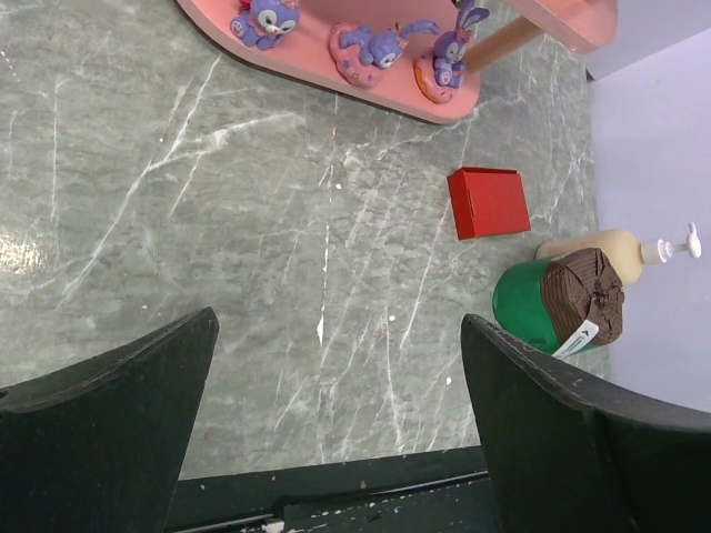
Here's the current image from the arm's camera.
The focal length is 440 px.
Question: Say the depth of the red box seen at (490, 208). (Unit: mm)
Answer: About 538 mm.

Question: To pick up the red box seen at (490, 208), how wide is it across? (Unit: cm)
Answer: About 8.6 cm.

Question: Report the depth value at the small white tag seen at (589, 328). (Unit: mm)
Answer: About 466 mm.

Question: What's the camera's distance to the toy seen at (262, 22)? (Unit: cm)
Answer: About 32.3 cm.

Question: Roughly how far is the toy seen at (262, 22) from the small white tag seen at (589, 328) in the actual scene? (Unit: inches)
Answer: About 17.0 in.

